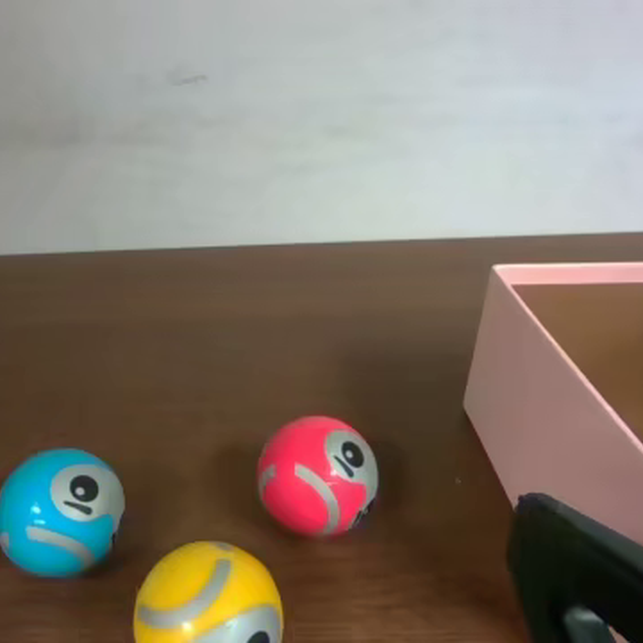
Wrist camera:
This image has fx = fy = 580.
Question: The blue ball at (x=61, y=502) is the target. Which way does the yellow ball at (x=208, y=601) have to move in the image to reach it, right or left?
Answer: left

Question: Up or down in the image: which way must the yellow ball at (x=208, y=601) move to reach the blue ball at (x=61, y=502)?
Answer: up

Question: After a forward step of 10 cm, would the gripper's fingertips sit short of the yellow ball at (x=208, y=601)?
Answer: No

